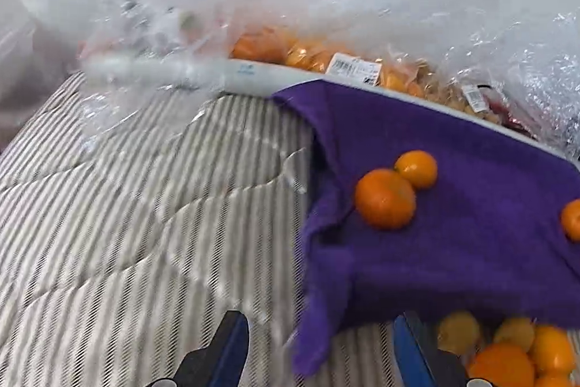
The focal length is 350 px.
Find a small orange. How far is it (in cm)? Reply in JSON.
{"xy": [385, 199], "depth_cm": 21.8}
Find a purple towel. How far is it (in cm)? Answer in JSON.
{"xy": [485, 246], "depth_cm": 25.0}
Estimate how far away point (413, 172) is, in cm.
25.9
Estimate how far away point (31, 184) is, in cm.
19.4
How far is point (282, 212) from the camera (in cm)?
23.4
